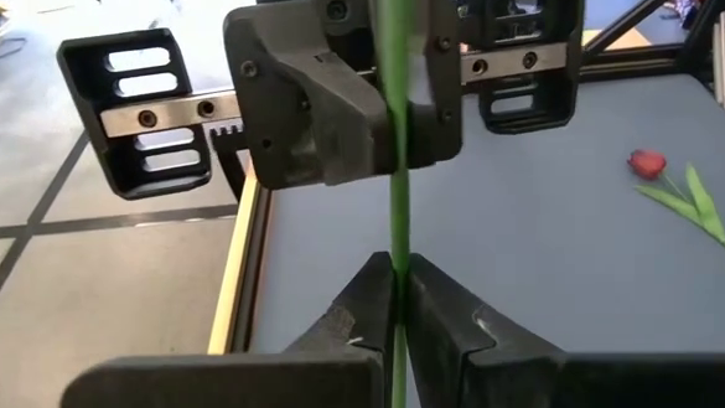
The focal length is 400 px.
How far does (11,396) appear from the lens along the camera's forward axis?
1256 mm

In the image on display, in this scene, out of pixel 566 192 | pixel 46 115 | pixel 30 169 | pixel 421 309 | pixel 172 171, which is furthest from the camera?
pixel 46 115

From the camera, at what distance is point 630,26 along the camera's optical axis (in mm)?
642

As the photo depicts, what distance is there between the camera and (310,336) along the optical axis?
0.207ft

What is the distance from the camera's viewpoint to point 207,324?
4.526 feet

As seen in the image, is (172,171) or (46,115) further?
(46,115)

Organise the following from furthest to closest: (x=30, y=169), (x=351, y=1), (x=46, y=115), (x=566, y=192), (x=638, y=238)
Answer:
(x=46, y=115) → (x=30, y=169) → (x=566, y=192) → (x=638, y=238) → (x=351, y=1)

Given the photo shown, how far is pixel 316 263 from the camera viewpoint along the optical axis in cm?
50.6

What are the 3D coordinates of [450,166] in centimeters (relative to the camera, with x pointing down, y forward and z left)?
(-5.6, 60.4, -13.2)

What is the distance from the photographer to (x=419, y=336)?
8.4 centimetres

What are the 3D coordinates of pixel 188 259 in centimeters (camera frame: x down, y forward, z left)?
(22.0, 157.7, 68.4)

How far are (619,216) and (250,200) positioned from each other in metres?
0.494

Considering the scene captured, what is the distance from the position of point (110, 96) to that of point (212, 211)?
170.3 centimetres

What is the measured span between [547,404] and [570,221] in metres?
0.544

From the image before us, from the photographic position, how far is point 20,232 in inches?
68.41

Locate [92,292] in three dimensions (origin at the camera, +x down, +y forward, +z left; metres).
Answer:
(0.333, 1.502, 1.023)

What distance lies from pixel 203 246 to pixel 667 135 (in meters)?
1.521

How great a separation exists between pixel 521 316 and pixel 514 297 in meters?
0.024

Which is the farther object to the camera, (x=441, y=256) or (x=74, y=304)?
(x=74, y=304)

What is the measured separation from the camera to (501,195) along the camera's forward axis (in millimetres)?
558

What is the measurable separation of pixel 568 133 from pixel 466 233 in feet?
0.884

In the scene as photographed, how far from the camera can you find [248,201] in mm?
567

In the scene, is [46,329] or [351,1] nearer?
[351,1]
